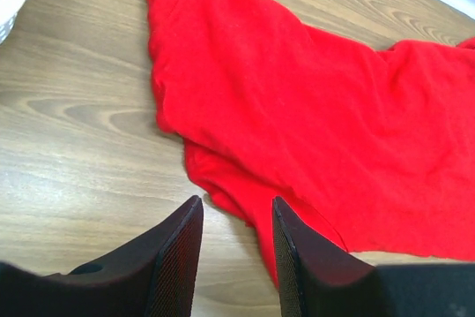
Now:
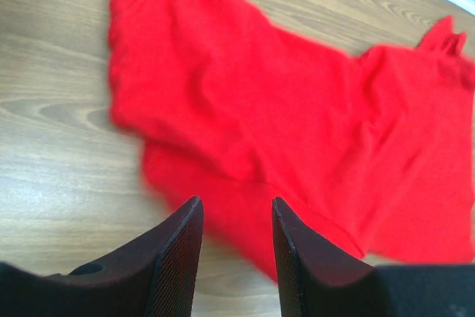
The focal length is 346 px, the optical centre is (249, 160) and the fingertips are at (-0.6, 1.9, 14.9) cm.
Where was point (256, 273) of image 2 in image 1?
[268, 282]
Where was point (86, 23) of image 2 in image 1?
[114, 27]
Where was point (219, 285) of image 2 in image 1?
[230, 293]
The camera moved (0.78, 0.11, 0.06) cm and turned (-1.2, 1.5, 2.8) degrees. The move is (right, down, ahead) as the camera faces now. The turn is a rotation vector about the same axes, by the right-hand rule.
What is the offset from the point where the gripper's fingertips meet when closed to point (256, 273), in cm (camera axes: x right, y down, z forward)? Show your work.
In image 1: (268, 282)
Lens distortion: small
Without the rotation = (268, 282) rotated by (1.2, -1.5, -2.8) degrees = (265, 273)
Disparity in x = 265 - 256 = 9 px, too small to triangulate
Depth ~ 35.3 cm
Right of the camera = (x - centre x) * depth / focal length = (256 - 249) * 35.3 / 346 = 0.7 cm
Down from the camera = (y - centre y) * depth / focal length = (273 - 160) * 35.3 / 346 = 11.5 cm
From the fingertips = (right, down, depth) - fingertips = (0.7, 11.5, 35.3) - (-0.6, 1.9, 14.9) = (1.3, 9.6, 20.4) cm
Between the fingers? no
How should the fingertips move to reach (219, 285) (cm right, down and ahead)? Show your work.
In image 1: (230, 293)
Lens distortion: small
Without the rotation = (230, 293) rotated by (1.2, -1.5, -2.8) degrees = (227, 286)
Disparity in x = 227 - 219 = 8 px, too small to triangulate
Depth ~ 33.2 cm
Right of the camera ~ -3.0 cm
Down from the camera ~ 12.1 cm
From the fingertips = (right, down, depth) - fingertips = (-3.0, 12.1, 33.2) - (-0.6, 1.9, 14.9) = (-2.4, 10.2, 18.3) cm
Between the fingers? no
